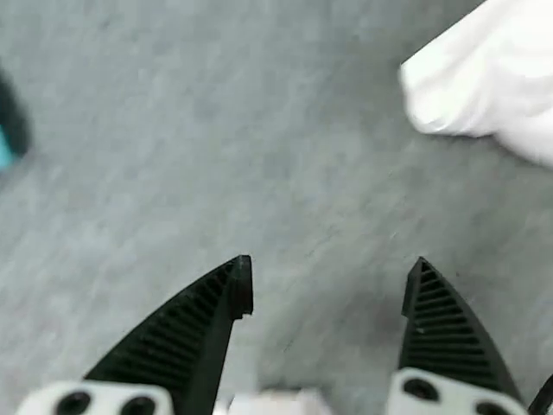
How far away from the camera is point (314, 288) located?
222mm

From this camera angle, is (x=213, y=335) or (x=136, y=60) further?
(x=136, y=60)

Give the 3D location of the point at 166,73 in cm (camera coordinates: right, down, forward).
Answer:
(-4.9, -6.3, 19.3)

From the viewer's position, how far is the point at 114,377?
7.9cm

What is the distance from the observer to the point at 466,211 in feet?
0.680

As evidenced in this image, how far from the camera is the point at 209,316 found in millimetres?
103

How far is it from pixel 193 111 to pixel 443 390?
165mm

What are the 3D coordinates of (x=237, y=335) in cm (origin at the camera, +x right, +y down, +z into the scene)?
(-1.8, 7.7, 23.1)

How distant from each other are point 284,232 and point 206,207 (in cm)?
4.4

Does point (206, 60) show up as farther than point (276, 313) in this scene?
No

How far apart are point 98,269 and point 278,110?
0.440 feet

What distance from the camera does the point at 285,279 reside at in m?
0.221

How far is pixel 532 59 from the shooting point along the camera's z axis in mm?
181

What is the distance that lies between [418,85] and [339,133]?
0.043 m

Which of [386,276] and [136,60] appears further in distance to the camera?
[386,276]

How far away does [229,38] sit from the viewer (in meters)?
0.187

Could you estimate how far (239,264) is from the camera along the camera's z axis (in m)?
0.128

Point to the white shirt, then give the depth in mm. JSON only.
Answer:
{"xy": [484, 78], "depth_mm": 188}
